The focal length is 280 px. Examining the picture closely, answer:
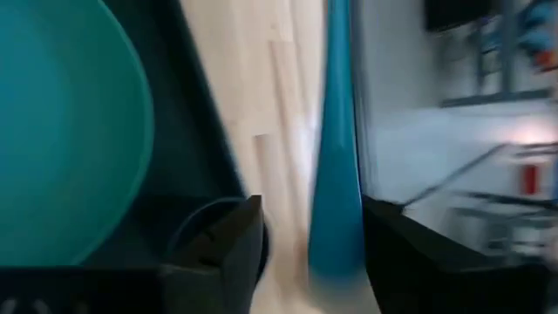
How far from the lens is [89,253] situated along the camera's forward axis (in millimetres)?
198

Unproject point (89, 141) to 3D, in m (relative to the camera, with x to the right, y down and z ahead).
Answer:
(-0.154, -0.013, 0.221)

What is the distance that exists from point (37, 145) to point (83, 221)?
0.064m

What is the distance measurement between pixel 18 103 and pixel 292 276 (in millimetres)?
336

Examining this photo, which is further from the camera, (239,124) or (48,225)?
(239,124)

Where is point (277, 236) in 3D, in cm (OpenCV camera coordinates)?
(-0.9, 10.1, 36.3)

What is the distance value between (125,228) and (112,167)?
0.058 meters

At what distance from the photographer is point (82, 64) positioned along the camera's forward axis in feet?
0.696

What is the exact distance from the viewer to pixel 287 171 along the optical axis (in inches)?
14.55

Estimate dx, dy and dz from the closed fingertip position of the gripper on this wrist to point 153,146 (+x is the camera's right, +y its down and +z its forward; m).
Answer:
(-0.131, -0.029, 0.150)

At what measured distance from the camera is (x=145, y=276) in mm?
34

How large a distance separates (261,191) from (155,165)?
12.7 centimetres

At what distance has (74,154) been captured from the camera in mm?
216

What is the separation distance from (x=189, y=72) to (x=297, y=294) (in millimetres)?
315

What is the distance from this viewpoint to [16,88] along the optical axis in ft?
0.634

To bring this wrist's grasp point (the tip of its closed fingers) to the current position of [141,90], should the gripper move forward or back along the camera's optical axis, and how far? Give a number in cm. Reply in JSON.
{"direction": "forward", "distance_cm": 11.1}

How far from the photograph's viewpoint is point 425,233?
0.073 m

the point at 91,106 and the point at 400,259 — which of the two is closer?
the point at 400,259

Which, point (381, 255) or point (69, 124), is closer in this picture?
point (381, 255)

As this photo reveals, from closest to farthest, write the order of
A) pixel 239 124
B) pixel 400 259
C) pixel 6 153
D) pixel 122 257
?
pixel 400 259
pixel 6 153
pixel 122 257
pixel 239 124

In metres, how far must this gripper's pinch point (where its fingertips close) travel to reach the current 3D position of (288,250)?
0.286

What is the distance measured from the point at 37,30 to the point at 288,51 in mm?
248

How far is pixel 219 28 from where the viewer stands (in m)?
0.299

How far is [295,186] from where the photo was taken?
0.380 metres

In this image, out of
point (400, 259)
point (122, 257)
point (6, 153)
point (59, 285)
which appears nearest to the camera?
point (59, 285)

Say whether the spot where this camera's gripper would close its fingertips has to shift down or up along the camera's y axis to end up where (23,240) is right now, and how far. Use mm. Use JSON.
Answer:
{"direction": "down", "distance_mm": 40}

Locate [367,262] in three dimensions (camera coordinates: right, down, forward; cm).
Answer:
(2.7, 3.4, 9.1)
